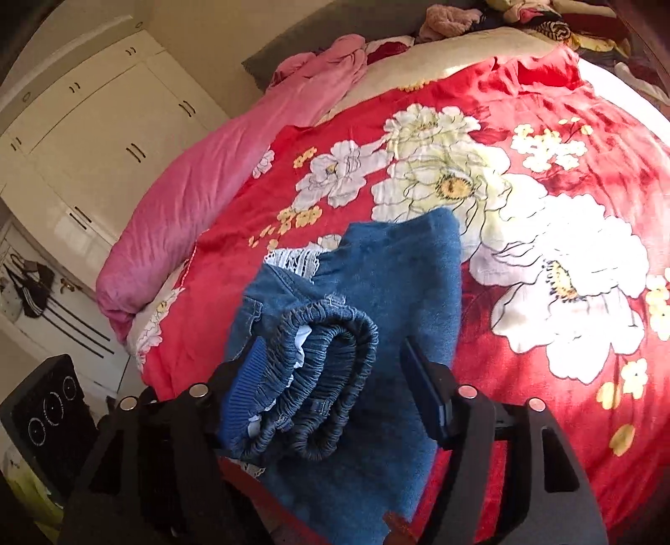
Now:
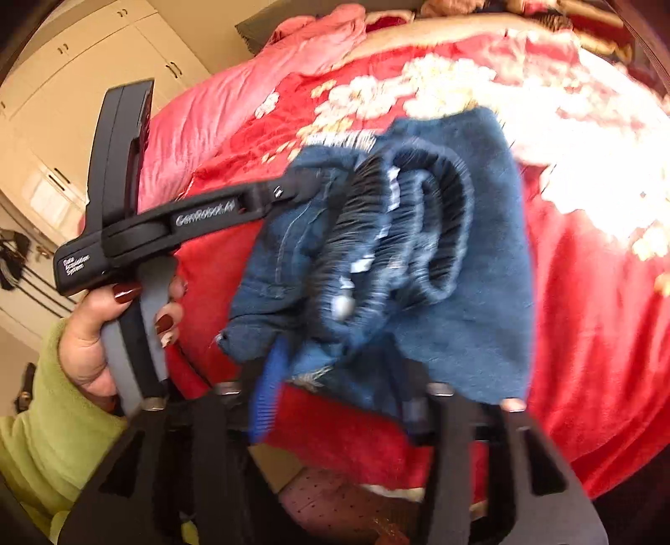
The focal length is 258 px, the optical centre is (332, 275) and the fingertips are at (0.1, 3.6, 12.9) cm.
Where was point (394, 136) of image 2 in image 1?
[338, 257]
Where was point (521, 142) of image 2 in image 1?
[484, 252]
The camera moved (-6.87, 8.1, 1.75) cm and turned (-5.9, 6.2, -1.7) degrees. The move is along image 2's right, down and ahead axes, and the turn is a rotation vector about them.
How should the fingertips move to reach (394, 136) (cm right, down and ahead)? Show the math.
In image 1: (338, 257)
Lens distortion: too large to triangulate
Depth by eye ≈ 18.8 cm
Right of the camera ≈ 5.1 cm
Down from the camera ≈ -11.6 cm
From the fingertips = (right, down, depth) − fingertips = (5.1, -11.6, 18.8) − (0.1, 3.6, 12.9) = (5.0, -15.2, 5.9) cm
Would closing now pinch that exact spot? no
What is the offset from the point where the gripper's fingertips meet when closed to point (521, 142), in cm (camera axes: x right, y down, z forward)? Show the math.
In image 1: (484, 252)
Lens distortion: too large to triangulate
Depth by eye ≈ 15.7 cm
Right of the camera ≈ 16.5 cm
Down from the camera ≈ -11.6 cm
From the fingertips = (right, down, depth) − fingertips = (16.5, -11.6, 15.7) − (0.1, 3.6, 12.9) = (16.4, -15.2, 2.8) cm
Would closing now pinch that exact spot? no
